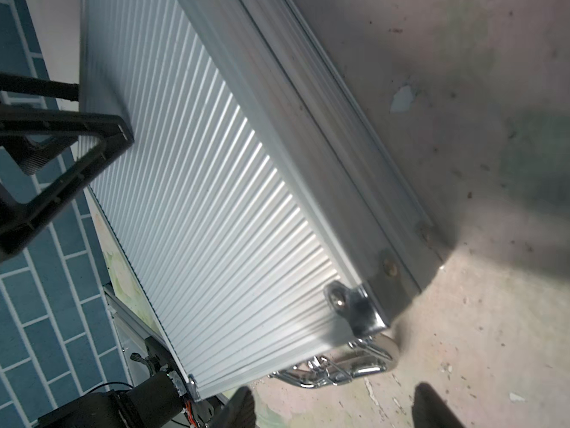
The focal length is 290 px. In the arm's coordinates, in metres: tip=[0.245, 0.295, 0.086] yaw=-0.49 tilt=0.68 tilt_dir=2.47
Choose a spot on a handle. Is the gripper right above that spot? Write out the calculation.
Handle: at (335, 370)
Going straight down, the gripper lands at: (415, 290)
Error right in the picture: about -0.045 m
Error up in the picture: about -0.074 m
Picture right, in the arm's axes = (cos(yaw), sin(yaw)) = (cos(-0.49), sin(-0.49)) = (0.882, -0.471)
Picture up, in the arm's axes = (-sin(yaw), cos(yaw)) = (0.471, 0.882)
Move = error right * picture right + error up * picture up = -0.045 * (0.882, -0.471) + (-0.074) * (0.471, 0.882) = (-0.075, -0.044) m
Goal = tip + move = (0.245, 0.295) + (-0.075, -0.044) = (0.170, 0.251) m
Distance to move = sqrt((-0.075)^2 + (-0.044)^2) = 0.087 m
Lined up (within 0.02 m)? 0.087 >= 0.02, so no
